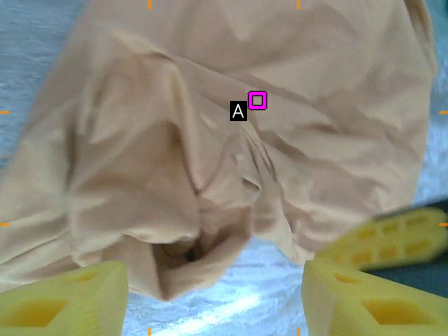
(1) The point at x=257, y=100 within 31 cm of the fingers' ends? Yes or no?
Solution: yes
